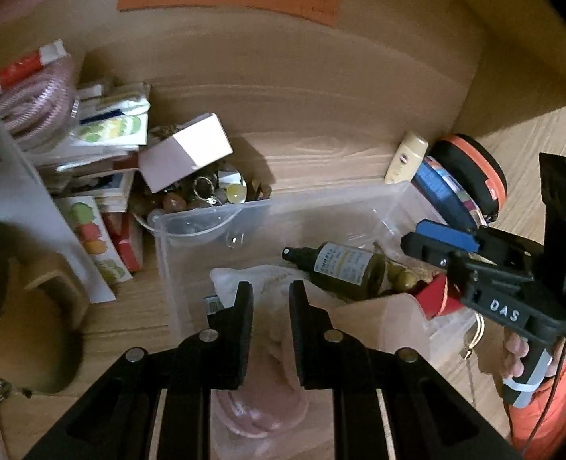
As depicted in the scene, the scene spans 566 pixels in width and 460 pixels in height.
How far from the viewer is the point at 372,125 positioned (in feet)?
0.999

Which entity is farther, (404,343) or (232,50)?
(232,50)

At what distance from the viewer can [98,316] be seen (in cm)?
15.8

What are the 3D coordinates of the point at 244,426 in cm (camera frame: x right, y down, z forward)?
(-1.9, 10.4, 9.7)

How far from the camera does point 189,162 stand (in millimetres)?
169

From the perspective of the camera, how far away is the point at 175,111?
19.7 centimetres

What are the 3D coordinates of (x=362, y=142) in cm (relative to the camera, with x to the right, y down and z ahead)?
(11.5, -12.4, 32.3)

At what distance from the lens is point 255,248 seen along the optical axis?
23.3cm

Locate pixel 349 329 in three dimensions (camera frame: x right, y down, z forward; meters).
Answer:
(0.034, 0.051, 0.115)

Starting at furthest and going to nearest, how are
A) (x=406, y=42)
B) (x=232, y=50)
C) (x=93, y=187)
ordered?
1. (x=406, y=42)
2. (x=232, y=50)
3. (x=93, y=187)

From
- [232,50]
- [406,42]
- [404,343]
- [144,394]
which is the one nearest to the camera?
[144,394]

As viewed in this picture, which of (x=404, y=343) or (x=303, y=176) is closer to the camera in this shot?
(x=404, y=343)

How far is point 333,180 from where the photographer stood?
0.356 meters

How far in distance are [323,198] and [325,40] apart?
0.552 ft

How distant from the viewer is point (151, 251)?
215 millimetres

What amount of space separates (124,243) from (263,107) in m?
0.187

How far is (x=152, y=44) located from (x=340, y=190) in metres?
0.213

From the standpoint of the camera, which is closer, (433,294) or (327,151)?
(433,294)

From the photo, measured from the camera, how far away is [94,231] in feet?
0.414

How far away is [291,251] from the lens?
0.227m

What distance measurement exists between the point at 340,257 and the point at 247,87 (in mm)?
180

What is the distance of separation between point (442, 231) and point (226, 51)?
0.800 ft
